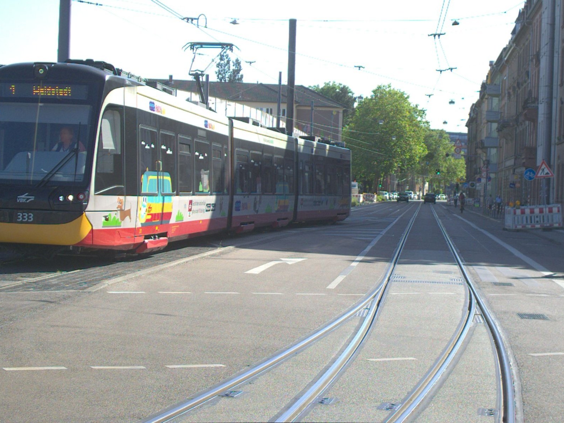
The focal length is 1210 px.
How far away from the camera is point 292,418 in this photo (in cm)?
861

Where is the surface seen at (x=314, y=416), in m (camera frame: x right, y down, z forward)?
(0.23, 1.47, 8.77)

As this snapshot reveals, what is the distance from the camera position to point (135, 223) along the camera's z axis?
69.4 ft

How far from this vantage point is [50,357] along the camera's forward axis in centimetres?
1096

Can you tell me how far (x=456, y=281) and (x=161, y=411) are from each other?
14.6m

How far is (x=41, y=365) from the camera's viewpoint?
1052 centimetres

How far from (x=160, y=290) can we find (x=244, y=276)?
4.11 metres

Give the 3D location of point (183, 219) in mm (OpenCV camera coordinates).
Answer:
(-2028, 172, 24826)

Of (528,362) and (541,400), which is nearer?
(541,400)

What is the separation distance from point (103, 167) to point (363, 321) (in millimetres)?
6467

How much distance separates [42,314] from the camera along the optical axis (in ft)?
45.9

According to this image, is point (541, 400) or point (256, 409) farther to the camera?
point (541, 400)

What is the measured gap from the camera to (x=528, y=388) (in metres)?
10.3

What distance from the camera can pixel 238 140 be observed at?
32512mm

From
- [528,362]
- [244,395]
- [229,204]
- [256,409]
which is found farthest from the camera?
[229,204]

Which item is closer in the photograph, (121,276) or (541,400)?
(541,400)

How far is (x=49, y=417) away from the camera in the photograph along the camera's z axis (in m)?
8.24

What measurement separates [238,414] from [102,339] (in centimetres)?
397

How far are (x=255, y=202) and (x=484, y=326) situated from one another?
19.3 m

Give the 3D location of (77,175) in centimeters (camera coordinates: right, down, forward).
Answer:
(-341, -60, 2014)

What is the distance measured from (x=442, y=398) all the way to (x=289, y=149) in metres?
30.6

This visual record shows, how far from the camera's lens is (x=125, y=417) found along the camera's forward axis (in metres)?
8.44

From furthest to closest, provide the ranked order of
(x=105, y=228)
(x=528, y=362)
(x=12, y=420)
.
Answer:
1. (x=105, y=228)
2. (x=528, y=362)
3. (x=12, y=420)
